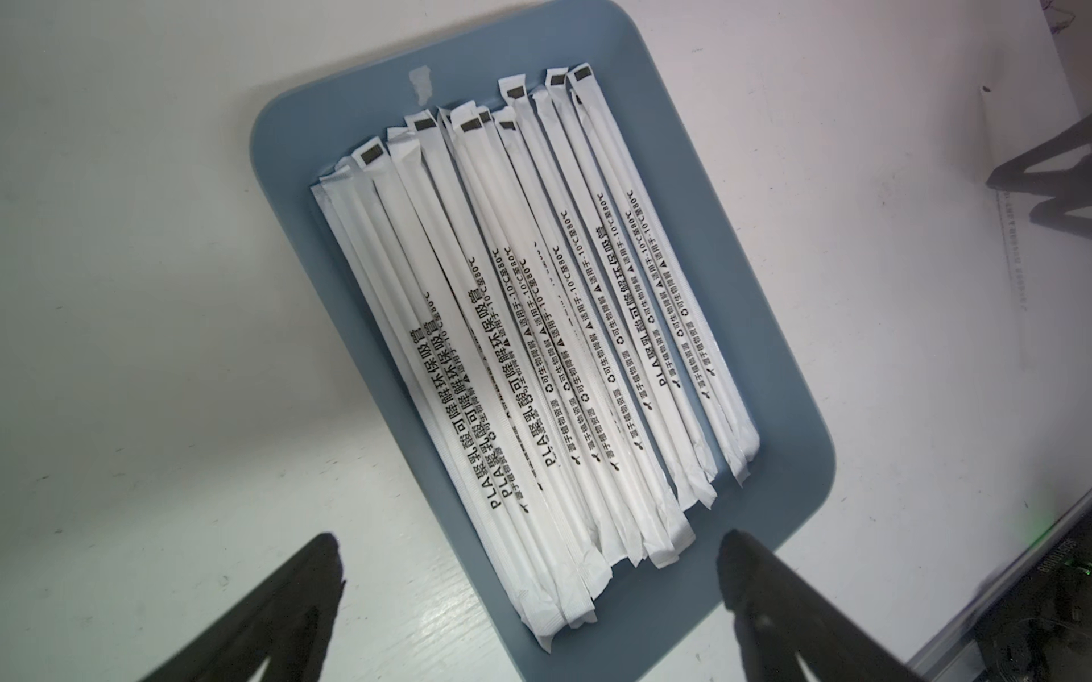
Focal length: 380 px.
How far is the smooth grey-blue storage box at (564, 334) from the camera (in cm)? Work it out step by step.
True size ≈ 27.3 cm
Endpoints: (419, 48), (707, 613)
Apparent size = √((707 − 419)² + (613 − 48)²) = 634 px
Depth = focal length × true size ÷ apparent size = 380 × 27.3 ÷ 634 = 16.4 cm
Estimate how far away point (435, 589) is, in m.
0.18
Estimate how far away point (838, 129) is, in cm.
27.0
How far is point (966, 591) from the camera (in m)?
0.27
